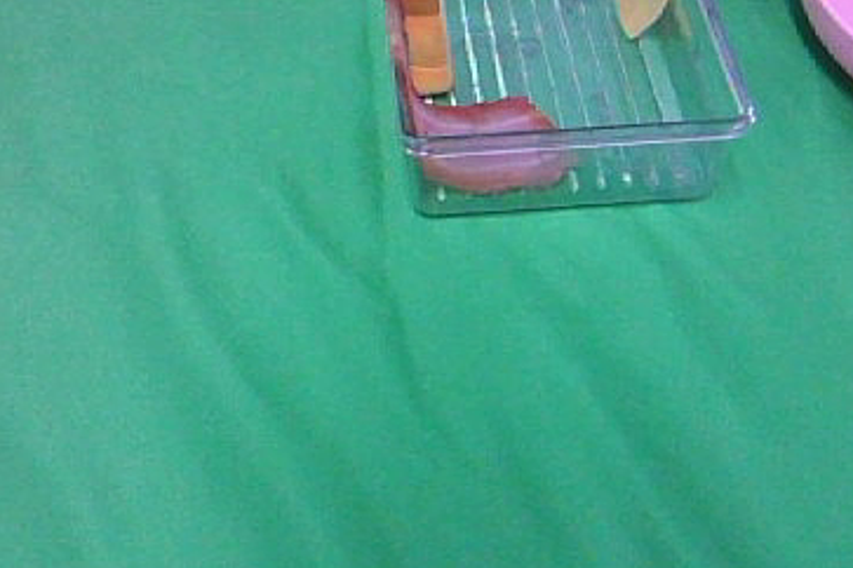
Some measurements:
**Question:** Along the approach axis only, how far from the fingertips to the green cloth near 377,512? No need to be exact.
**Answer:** 9 inches

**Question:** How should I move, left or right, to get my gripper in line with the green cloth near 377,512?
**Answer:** left

